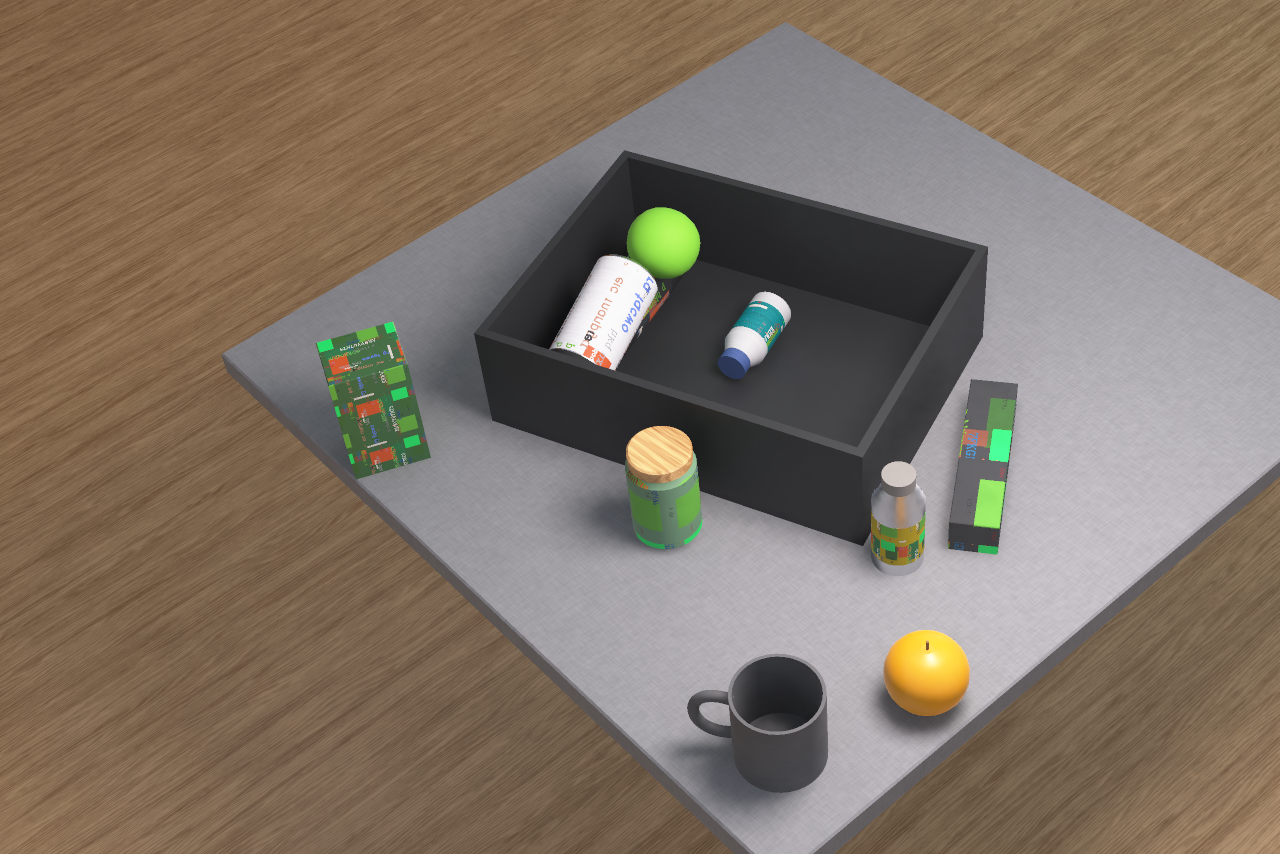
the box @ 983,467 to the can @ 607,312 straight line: 0.38m
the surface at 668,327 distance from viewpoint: 1.93m
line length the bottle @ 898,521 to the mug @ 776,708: 0.20m
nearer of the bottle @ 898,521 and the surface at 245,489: the bottle @ 898,521
